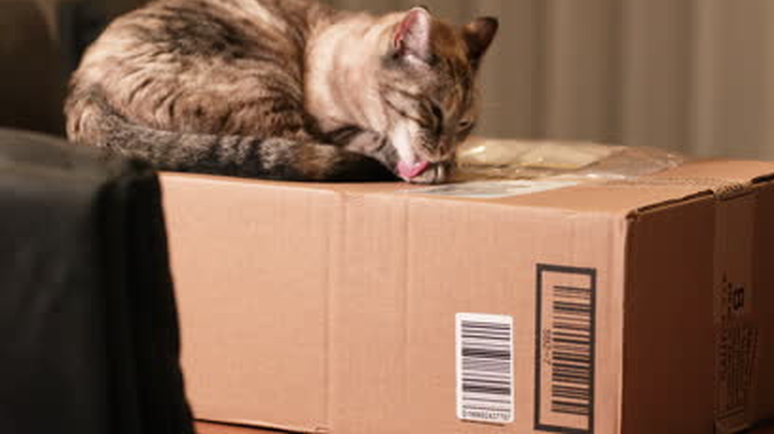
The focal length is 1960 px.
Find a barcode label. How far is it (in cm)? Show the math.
Position in the image: (484, 368)
Edge pixels: (482, 315), (488, 421)
Size in pixels = √((488 − 482)² + (421 − 315)²) = 106 px
Physical size ≈ 7.6 cm
Depth = focal length × physical size ÷ size in pixels = 1960 × 7.6 ÷ 106 = 140.5 cm
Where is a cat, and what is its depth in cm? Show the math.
Position in the image: (281, 90)
Edge pixels: (73, 82), (475, 93)
Size in pixels = √((475 − 73)² + (93 − 82)²) = 402 px
Physical size ≈ 33.1 cm
Depth = focal length × physical size ÷ size in pixels = 1960 × 33.1 ÷ 402 = 161.4 cm
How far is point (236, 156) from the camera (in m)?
1.500
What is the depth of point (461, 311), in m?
1.386
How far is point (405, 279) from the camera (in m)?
1.402
